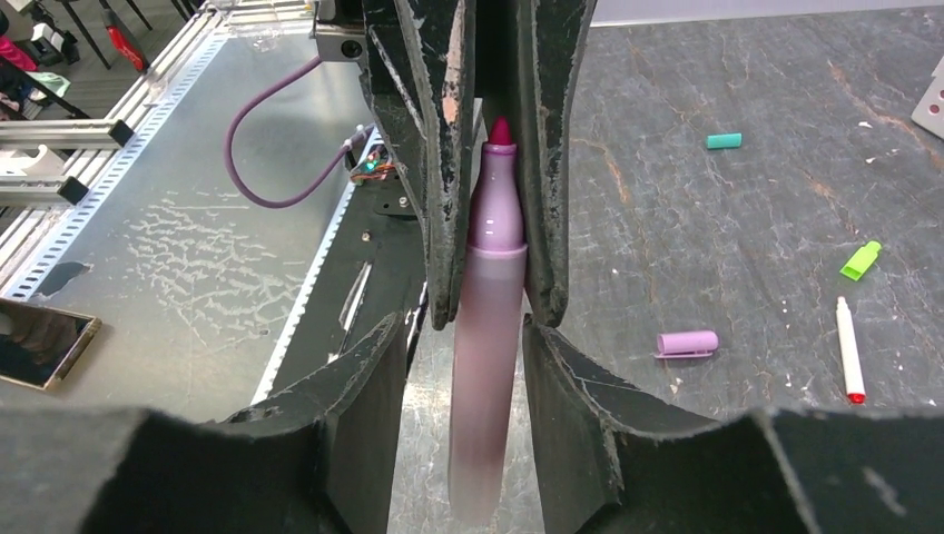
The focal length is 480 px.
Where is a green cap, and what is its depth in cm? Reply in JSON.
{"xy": [863, 258], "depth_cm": 37.3}
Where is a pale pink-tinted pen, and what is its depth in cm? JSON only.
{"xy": [497, 250], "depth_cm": 9.8}
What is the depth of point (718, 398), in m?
0.348
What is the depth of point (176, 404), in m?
0.428
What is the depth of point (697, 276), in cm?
40.3
